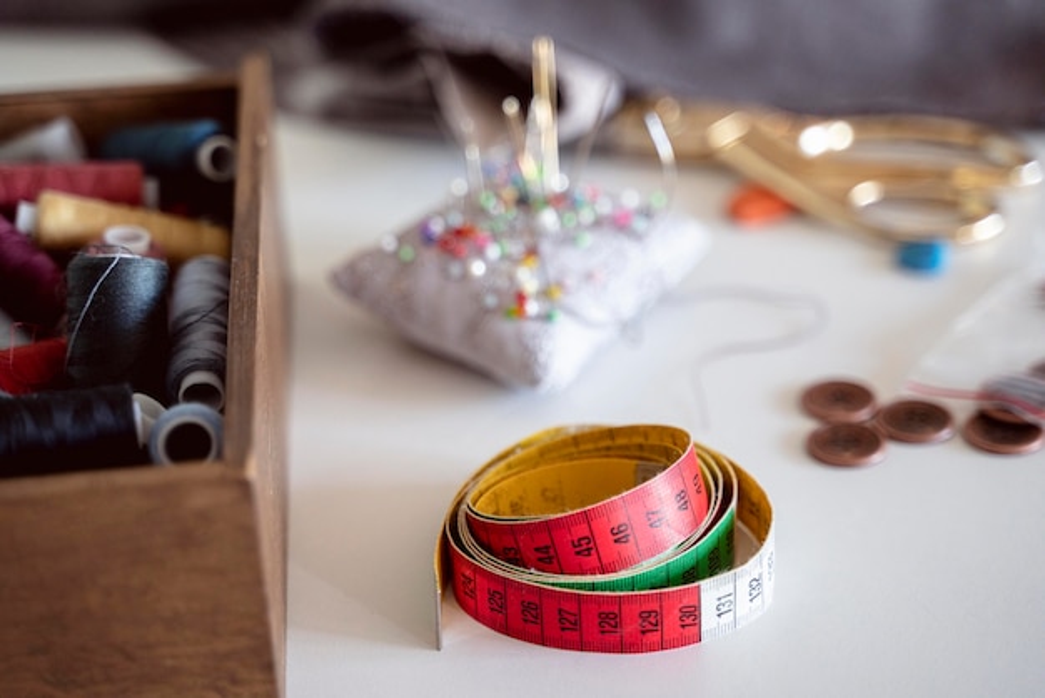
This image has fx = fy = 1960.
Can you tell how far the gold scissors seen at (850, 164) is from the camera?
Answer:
72.9 cm.
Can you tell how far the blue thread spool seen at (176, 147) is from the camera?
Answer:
66.0 cm.
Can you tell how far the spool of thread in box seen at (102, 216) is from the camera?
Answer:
61.4 cm.
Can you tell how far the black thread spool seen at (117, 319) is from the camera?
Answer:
54.8 cm.
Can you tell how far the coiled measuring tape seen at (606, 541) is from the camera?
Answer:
52.2 cm.
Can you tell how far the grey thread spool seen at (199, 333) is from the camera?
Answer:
54.7 cm.
